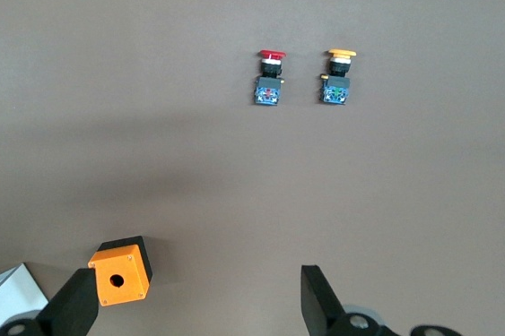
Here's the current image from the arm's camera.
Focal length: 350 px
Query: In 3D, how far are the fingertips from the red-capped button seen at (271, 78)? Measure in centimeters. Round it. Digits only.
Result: 38
